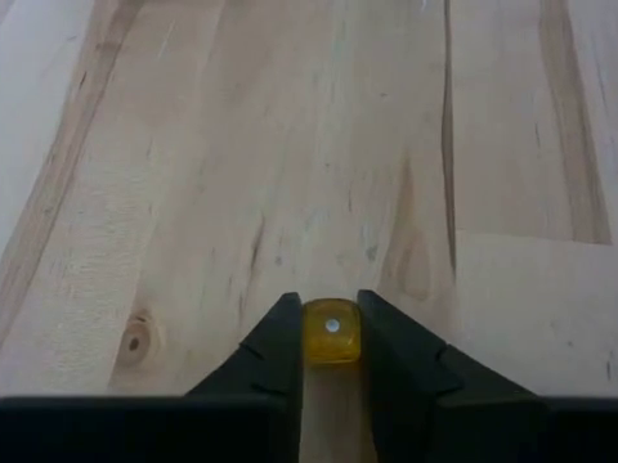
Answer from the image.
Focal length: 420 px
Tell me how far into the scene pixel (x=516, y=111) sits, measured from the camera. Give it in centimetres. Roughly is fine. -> 14
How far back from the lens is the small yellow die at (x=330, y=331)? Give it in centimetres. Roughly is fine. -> 10
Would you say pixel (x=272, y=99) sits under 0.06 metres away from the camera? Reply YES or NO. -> NO.
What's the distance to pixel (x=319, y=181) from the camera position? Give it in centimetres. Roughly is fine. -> 13
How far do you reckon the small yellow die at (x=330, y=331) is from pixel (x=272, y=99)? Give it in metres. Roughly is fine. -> 0.08
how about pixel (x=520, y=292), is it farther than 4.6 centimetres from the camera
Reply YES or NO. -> YES.
